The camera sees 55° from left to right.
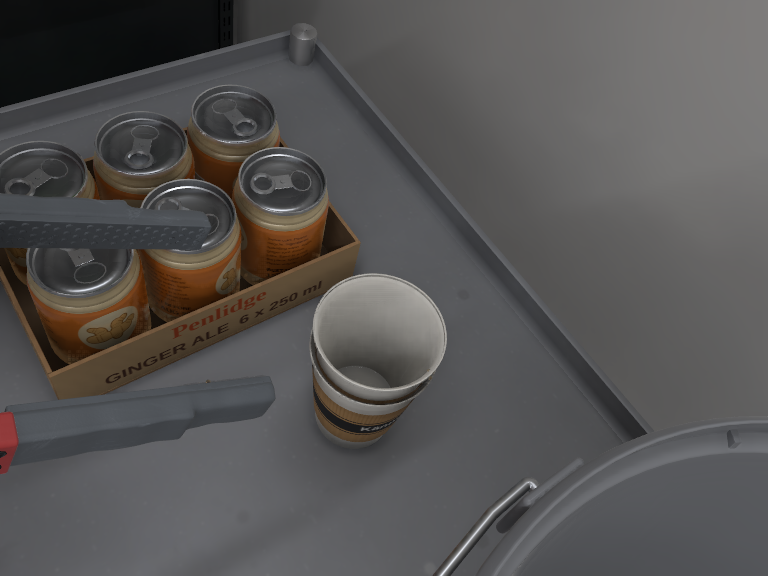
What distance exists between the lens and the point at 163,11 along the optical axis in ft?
4.732

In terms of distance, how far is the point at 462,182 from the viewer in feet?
3.858

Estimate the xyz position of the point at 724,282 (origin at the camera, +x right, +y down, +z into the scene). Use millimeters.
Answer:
(385, -6, 834)

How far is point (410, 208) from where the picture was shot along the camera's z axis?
62.3 centimetres

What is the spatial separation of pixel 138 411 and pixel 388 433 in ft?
0.867

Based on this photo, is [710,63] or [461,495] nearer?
[461,495]

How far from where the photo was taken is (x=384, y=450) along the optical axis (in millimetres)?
498

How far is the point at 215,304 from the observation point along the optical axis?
48.1 centimetres

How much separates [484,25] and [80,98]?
0.580 meters

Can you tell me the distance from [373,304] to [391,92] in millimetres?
860

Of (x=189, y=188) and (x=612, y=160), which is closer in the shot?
(x=189, y=188)

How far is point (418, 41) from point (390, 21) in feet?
0.241

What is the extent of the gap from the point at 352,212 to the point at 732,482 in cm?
39.5

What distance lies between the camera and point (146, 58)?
1505 mm

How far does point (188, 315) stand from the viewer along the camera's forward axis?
47.3 centimetres

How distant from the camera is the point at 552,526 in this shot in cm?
22.6

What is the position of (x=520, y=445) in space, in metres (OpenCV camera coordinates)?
(0.096, 0.111, 0.518)

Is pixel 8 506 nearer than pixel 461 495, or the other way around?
pixel 8 506

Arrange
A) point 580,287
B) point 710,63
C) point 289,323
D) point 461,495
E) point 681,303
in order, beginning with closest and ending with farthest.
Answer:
point 461,495
point 289,323
point 710,63
point 681,303
point 580,287

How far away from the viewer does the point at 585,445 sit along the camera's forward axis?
1.729 feet

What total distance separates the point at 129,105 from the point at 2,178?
19.8 centimetres

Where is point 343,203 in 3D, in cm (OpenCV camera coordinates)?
(-3.4, -7.0, 61.3)

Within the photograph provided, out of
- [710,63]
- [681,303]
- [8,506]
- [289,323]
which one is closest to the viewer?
[8,506]
